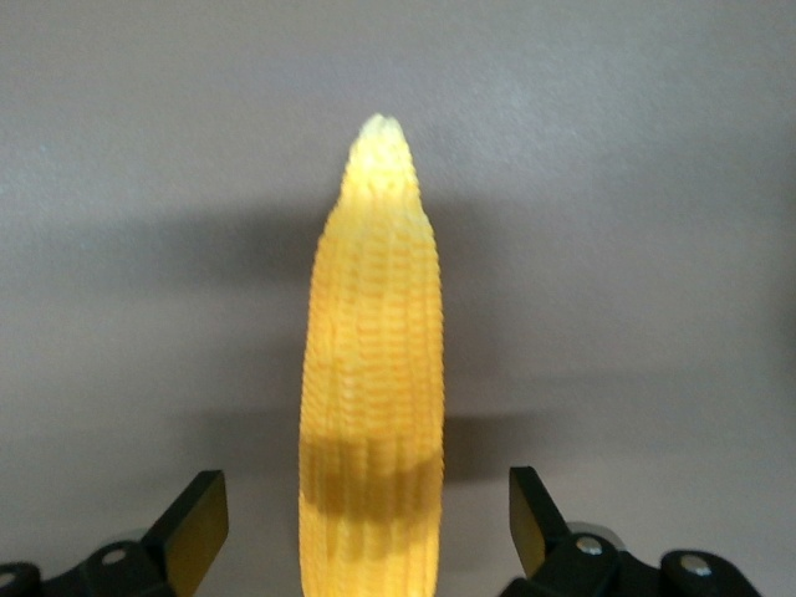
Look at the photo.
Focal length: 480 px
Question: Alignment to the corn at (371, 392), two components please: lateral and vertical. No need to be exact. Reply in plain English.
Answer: 0 cm to the right and 3 cm up.

